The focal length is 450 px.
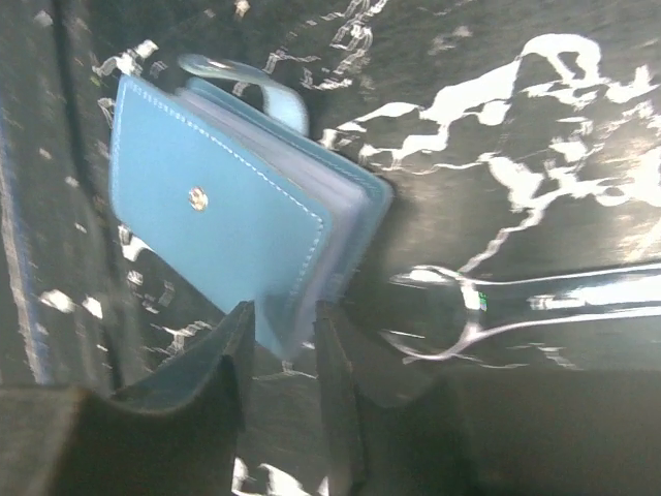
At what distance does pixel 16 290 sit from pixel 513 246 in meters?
0.296

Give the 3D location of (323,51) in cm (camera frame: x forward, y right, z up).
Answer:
(17.3, -0.3, 7.6)

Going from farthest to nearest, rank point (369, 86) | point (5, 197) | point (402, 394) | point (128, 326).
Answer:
1. point (5, 197)
2. point (128, 326)
3. point (369, 86)
4. point (402, 394)

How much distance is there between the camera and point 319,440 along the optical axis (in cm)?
19.1

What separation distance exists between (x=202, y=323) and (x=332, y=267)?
0.095 m

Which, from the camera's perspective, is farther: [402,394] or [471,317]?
[471,317]

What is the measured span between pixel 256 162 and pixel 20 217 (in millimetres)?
221

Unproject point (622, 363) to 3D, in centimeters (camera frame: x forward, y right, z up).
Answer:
(14.3, 8.8, -3.5)

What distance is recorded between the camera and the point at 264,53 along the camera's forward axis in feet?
0.604

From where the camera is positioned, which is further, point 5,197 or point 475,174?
point 5,197

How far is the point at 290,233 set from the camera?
139 millimetres

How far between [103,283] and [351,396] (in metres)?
0.221

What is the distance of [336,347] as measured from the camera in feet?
0.324

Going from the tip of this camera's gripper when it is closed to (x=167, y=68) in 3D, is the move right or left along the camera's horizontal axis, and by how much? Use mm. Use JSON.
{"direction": "left", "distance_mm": 62}

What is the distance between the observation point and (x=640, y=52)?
0.134 metres

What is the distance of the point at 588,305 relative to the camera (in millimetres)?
145

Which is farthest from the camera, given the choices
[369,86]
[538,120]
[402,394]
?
[369,86]

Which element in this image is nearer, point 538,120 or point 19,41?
point 538,120

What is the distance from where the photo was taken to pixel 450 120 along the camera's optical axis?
6.17 inches

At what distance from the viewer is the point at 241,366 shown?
10.7cm

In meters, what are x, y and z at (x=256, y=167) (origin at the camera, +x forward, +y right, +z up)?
(0.140, -0.024, 0.025)

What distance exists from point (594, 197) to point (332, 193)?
7.9 cm

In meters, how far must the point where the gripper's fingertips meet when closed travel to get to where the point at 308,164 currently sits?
0.051

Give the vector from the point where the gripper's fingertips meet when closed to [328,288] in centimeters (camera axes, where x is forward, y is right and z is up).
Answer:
(0.6, 1.4, 0.7)

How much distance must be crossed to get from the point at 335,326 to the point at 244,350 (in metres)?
0.024

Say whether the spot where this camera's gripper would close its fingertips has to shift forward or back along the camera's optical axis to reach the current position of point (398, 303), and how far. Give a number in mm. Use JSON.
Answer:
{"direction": "forward", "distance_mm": 22}

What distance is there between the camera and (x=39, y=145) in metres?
0.258
